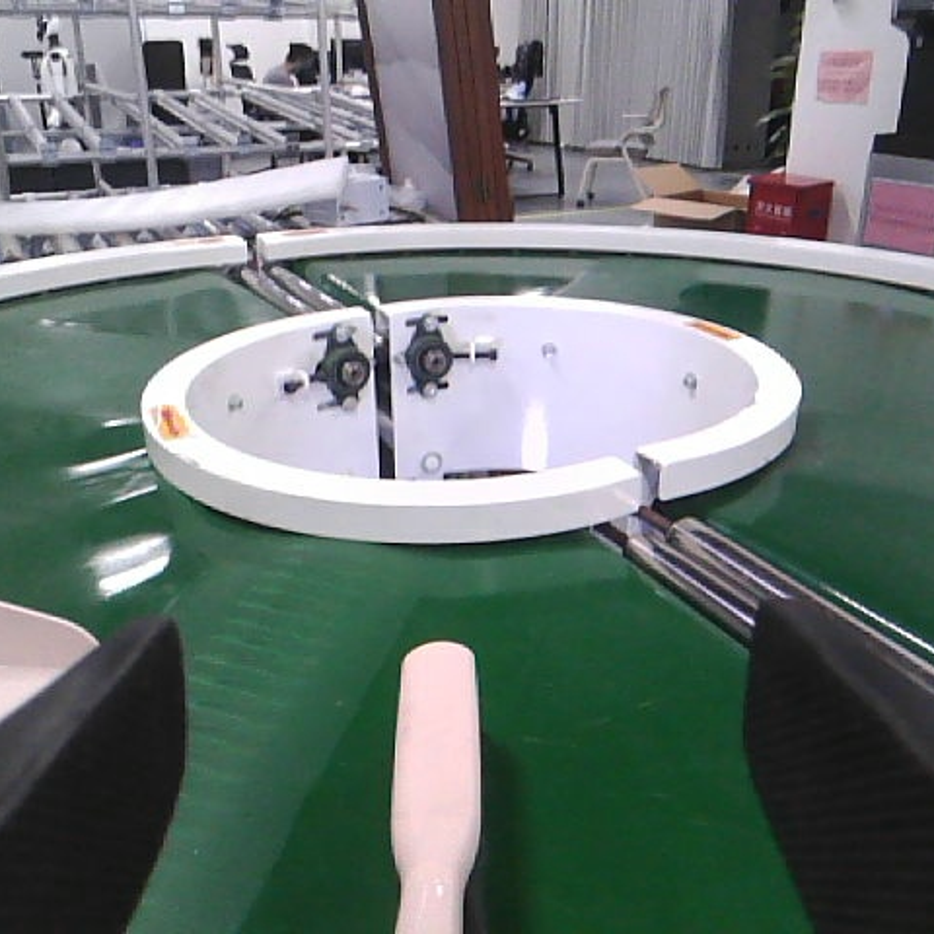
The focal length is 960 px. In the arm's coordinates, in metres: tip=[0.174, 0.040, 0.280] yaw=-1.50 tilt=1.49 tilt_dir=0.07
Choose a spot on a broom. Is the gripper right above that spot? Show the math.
Broom: at (434, 761)
Going straight down, the gripper lands: below the picture
Offset right in the picture: about -0.007 m
Offset up in the picture: about 0.221 m
Picture right, in the arm's axes = (cos(yaw), sin(yaw)) = (cos(-1.50), sin(-1.50)) = (0.071, -0.997)
Picture up, in the arm's axes = (-sin(yaw), cos(yaw)) = (0.997, 0.071)
Move = offset right * picture right + offset up * picture up = -0.007 * (0.071, -0.997) + 0.221 * (0.997, 0.071) = (0.220, 0.023) m
Goal = tip + move = (0.174, 0.040) + (0.220, 0.023) = (0.394, 0.063) m
Length of the move = sqrt(0.220^2 + 0.023^2) = 0.221 m
Lined up (within 0.02 m)? 0.221 >= 0.02, so no
